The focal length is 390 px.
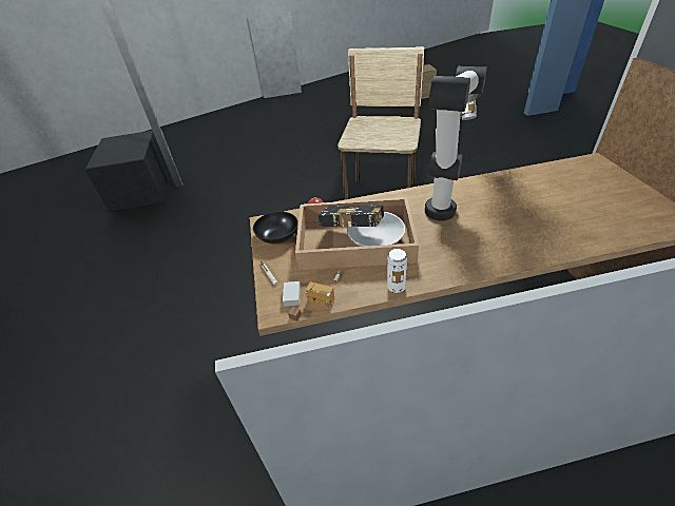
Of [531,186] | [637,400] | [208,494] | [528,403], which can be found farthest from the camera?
[531,186]

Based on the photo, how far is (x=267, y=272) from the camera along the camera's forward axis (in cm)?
124.7

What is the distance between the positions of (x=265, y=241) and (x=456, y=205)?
0.686 m

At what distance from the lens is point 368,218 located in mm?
1236

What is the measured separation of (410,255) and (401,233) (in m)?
0.108

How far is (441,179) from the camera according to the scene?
1.308 m

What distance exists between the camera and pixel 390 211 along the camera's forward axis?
55.71 inches

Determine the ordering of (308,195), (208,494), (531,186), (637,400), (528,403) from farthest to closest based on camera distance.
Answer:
(308,195) > (531,186) > (208,494) > (637,400) > (528,403)

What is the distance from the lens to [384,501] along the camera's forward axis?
1176 mm

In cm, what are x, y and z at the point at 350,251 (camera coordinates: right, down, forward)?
(4.1, -0.5, 120.9)

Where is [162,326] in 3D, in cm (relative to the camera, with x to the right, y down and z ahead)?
(-85.2, 35.8, 191.1)

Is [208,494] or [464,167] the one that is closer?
[208,494]

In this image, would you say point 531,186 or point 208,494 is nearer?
point 208,494

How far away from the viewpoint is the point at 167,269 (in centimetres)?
221.8

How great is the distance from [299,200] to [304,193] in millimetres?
91

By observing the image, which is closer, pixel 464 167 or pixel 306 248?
pixel 306 248

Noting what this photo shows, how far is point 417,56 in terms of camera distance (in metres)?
2.147

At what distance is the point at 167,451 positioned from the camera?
1461 millimetres

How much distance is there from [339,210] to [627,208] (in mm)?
1007

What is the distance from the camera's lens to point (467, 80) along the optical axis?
3.275 feet

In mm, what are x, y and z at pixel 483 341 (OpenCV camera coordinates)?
(259, 156, 695)

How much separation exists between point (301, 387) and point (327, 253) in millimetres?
593

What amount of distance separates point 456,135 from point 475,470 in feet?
3.271
